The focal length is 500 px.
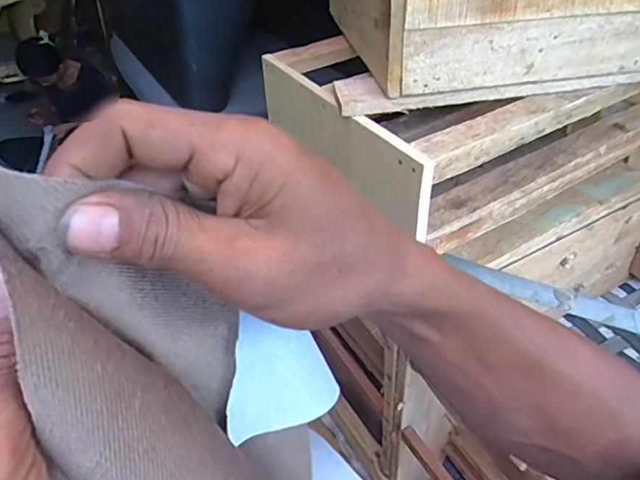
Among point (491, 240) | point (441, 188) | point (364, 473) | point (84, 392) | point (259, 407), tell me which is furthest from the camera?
point (364, 473)

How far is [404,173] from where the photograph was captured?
2.212ft

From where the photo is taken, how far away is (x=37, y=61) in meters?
2.057

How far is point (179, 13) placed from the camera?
1.130 metres

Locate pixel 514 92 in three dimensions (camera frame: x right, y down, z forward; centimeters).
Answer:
(30.3, -23.0, 75.2)

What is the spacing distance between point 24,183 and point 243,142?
0.219 feet

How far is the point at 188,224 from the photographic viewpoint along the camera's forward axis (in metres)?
0.171

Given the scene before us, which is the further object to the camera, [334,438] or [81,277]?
[334,438]

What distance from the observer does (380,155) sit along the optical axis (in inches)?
27.74

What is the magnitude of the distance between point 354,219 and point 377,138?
0.531 meters

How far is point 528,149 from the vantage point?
112.6cm

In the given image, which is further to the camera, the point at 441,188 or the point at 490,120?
the point at 441,188

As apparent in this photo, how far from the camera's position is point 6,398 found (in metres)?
0.158

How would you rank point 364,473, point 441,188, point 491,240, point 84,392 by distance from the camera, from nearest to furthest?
point 84,392
point 491,240
point 441,188
point 364,473

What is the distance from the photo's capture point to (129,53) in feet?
5.487

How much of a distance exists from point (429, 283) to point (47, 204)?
0.143 meters

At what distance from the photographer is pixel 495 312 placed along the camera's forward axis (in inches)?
9.12

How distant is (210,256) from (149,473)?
0.078 m

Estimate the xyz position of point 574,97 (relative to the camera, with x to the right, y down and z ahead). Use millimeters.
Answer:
(381, -214, 724)

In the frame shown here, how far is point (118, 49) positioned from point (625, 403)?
6.239 ft

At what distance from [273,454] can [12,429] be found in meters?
0.142

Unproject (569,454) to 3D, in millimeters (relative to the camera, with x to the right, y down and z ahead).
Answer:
(138, 117, 282)

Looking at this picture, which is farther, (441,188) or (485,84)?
(441,188)
